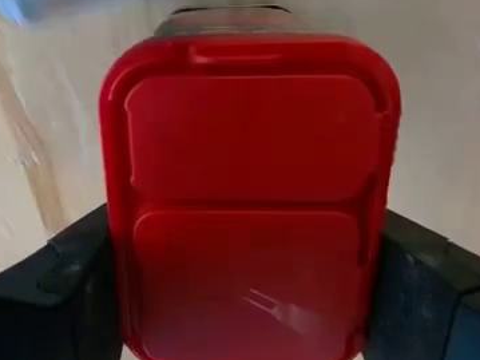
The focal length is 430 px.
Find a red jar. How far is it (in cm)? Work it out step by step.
Location: (249, 201)
Edge pixels: (106, 188), (388, 188)
Size in pixels = 388 - 106 = 282 px
Real size ≈ 4.7 cm
Depth = focal length · real size / size in pixels = 430 · 4.7 / 282 = 7.2 cm
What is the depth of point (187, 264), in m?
0.07
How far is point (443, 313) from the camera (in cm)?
6.1
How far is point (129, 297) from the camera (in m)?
0.08
